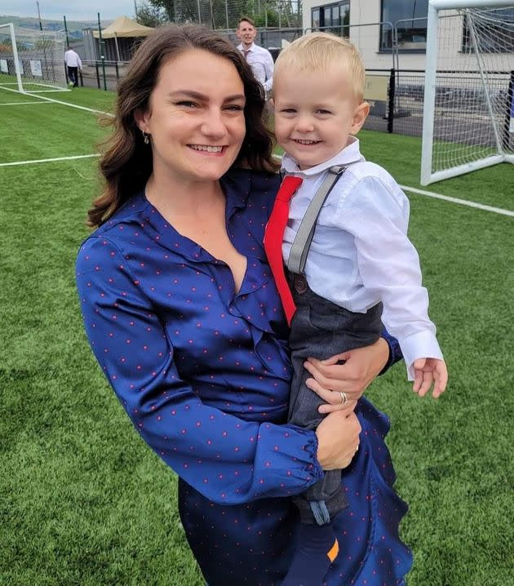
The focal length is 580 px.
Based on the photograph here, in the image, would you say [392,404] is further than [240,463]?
Yes

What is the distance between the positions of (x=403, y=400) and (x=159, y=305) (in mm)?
2356

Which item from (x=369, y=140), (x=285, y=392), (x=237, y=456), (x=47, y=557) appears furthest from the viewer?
(x=369, y=140)

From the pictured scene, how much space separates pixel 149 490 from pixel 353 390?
1.57m

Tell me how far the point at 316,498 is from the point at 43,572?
1457 mm

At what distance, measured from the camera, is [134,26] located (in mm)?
37219

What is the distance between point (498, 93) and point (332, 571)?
9.08 metres

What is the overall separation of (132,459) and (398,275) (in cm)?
190

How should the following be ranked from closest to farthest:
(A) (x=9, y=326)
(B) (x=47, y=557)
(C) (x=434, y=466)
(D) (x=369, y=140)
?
(B) (x=47, y=557)
(C) (x=434, y=466)
(A) (x=9, y=326)
(D) (x=369, y=140)

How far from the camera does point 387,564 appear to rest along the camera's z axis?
1405 millimetres

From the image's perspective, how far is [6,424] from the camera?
118 inches

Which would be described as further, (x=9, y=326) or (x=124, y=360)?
(x=9, y=326)

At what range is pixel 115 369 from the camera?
43.3 inches

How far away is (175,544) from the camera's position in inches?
91.1

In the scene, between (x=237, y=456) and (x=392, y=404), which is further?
(x=392, y=404)

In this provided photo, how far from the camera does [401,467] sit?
270cm

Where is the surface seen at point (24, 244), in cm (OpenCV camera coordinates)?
(-221, -46, 553)

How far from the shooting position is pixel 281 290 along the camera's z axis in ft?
4.31

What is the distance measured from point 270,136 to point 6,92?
22.4 m

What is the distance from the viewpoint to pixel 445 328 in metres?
3.93

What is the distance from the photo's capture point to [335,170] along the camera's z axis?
1373 mm

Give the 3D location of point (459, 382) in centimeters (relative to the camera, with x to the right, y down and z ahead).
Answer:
(116, 51, 333)

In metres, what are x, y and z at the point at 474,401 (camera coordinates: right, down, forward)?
(1.17, 0.59, 3.15)
